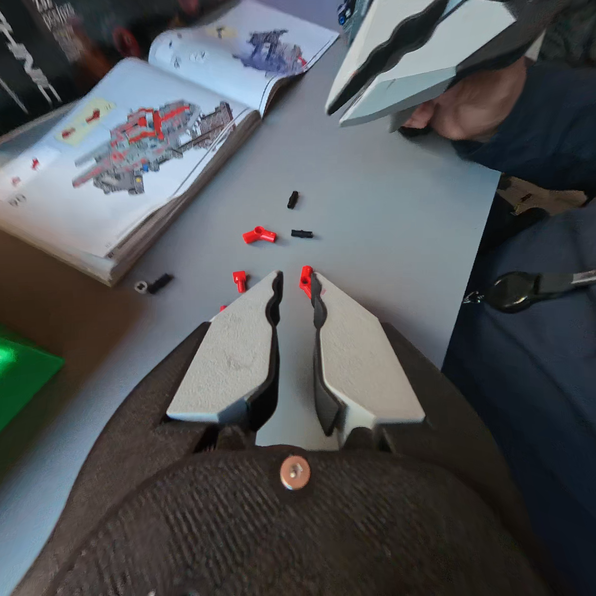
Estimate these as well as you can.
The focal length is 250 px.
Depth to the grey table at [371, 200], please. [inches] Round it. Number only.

8

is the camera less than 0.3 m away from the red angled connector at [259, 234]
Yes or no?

Yes

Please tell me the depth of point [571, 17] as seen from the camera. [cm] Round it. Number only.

70

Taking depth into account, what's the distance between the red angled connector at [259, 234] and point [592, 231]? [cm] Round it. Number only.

24

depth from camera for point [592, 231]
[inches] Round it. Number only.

7

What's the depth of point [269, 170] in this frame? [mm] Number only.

215

